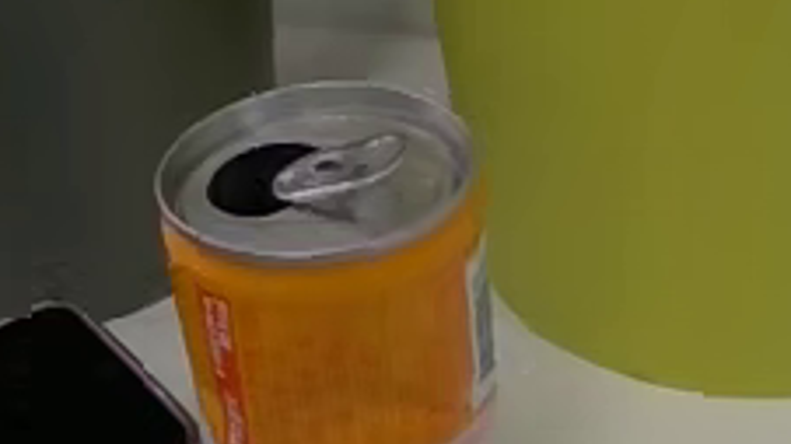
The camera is 9.8 inches above the work surface.
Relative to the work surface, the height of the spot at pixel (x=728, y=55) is 4.1 inches.
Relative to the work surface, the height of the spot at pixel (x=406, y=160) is 5.2 inches.
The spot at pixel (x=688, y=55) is 4.0 inches above the work surface.
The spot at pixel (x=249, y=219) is 5.1 inches above the work surface.
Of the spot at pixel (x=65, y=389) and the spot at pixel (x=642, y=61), the spot at pixel (x=642, y=61) is higher.
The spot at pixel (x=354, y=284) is 4.9 inches above the work surface.
